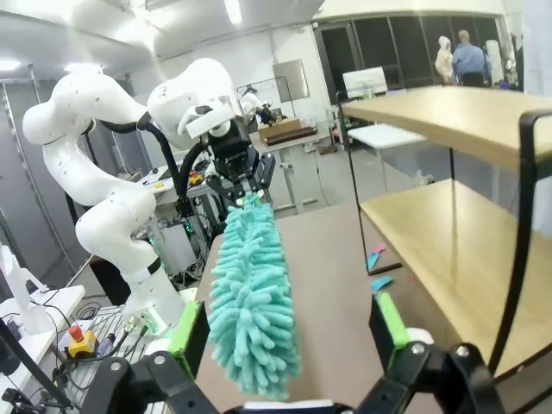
Measured from the camera, pixel (421, 397) is thirteen inches away.
In camera coordinates, pixel (268, 11) has a depth of one hundred forty-four inches.
The real-world distance between pixel (268, 11) and pixel (421, 397) is approximately one hundred seventy-eight inches.
Relative to the camera, pixel (138, 86) sits at a depth of one hundred eighty-nine inches.
Of pixel (521, 178) and pixel (346, 399), the shallower in depth is pixel (521, 178).
The depth of pixel (179, 94) is twenty-one inches.
